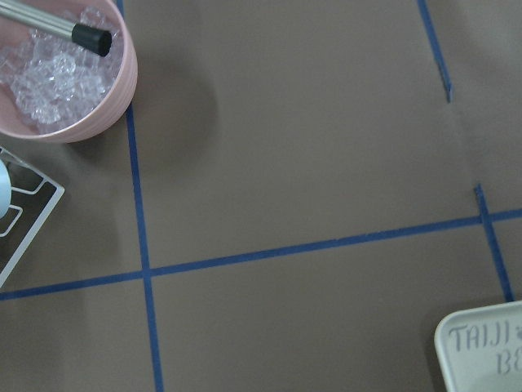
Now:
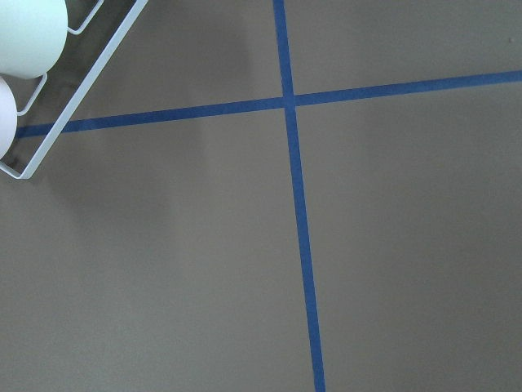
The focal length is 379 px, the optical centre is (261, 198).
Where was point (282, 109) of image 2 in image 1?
[141, 279]
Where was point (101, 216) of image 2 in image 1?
[13, 365]
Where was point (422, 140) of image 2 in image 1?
[245, 298]
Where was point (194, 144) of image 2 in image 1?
[79, 308]
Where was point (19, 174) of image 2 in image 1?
out of view
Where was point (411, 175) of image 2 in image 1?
[238, 327]
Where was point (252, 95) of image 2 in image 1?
[120, 270]
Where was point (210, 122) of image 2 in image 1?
[90, 291]
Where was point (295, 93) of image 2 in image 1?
[151, 267]
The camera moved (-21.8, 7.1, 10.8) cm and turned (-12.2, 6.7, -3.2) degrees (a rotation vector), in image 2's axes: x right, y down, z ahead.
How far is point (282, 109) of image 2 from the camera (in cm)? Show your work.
In image 1: (141, 279)
Lens distortion: small
With the camera's turn undone = (141, 279) rotated by (12.2, -6.7, 3.2) degrees = (91, 191)
Parallax in x = 91 - 282 = -191 px
Pixels from centre = 91 - 261 = -170 px
Depth = (focal length * move right - pixels from centre * move ahead) / parallax = (379 * (-21.8) - (-170) * 10.8) / (-191) = (-8262.2 - (-1836)) / (-191) = -6426.2 / (-191) = 33.6 cm
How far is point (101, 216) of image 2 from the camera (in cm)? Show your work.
In image 1: (13, 365)
Lens distortion: small
With the camera's turn undone = (13, 365) rotated by (12.2, -6.7, 3.2) degrees = (-43, 271)
Parallax in x = -43 - 101 = -144 px
Pixels from centre = -43 - 261 = -304 px
Depth = (focal length * move right - pixels from centre * move ahead) / parallax = (379 * (-21.8) - (-304) * 10.8) / (-144) = (-8262.2 - (-3283.2)) / (-144) = -4979 / (-144) = 34.6 cm
